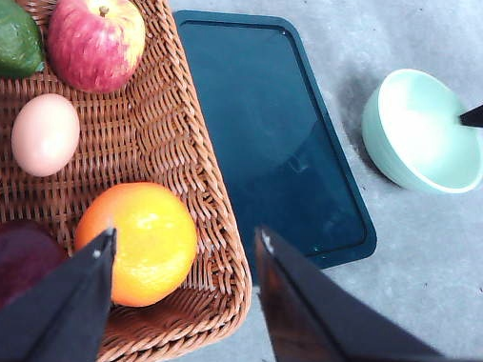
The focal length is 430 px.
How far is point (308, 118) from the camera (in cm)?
45.8
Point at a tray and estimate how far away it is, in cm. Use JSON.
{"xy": [289, 179], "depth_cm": 41.4}
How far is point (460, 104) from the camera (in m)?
0.51
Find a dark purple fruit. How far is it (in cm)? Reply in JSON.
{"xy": [16, 253], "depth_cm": 23.1}
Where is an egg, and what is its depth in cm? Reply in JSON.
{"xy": [46, 125], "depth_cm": 28.8}
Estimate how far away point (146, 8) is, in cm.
36.6
